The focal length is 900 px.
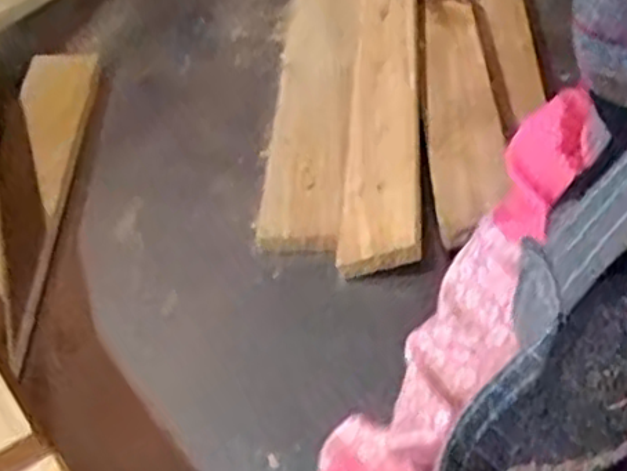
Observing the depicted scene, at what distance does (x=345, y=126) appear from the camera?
834 mm

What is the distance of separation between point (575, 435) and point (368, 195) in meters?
0.55

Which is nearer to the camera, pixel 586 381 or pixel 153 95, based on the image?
pixel 586 381

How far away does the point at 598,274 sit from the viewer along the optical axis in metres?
0.26

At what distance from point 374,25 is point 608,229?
731 mm

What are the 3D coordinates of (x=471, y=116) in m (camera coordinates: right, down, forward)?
(0.145, -0.109, 0.820)

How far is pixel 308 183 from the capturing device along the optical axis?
78.6 centimetres

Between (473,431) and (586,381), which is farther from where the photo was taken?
(473,431)

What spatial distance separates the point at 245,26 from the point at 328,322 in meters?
0.44

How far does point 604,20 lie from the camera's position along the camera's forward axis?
0.890 feet

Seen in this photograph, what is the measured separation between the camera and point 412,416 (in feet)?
1.34

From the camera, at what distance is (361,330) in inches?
28.44

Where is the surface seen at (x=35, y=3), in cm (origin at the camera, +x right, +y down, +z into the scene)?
(-30.9, -25.9, 102.0)

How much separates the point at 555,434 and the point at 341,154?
1.925ft

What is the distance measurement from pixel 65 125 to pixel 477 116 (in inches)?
15.43

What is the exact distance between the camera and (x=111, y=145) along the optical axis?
0.91m

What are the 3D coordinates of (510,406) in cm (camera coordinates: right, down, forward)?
(6.3, 5.4, 28.6)

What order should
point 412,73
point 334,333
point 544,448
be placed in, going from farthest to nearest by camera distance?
point 412,73
point 334,333
point 544,448

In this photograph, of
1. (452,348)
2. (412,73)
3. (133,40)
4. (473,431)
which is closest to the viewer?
(473,431)

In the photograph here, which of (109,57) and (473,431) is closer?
(473,431)

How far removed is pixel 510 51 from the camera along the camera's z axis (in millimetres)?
922

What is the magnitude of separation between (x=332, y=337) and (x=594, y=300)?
472 millimetres

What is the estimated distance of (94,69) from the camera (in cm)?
98.8
